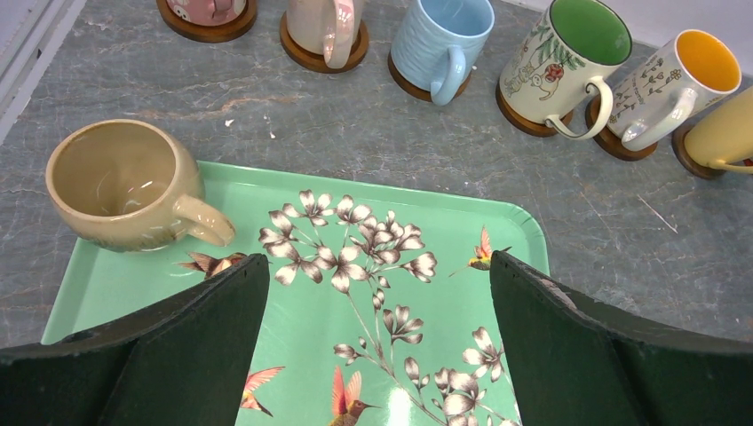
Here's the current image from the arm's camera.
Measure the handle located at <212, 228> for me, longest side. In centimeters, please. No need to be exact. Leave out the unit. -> 5
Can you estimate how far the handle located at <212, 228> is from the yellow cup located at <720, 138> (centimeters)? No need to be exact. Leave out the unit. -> 62
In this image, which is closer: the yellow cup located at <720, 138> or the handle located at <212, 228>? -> handle
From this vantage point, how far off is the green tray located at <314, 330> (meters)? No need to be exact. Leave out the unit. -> 0.35
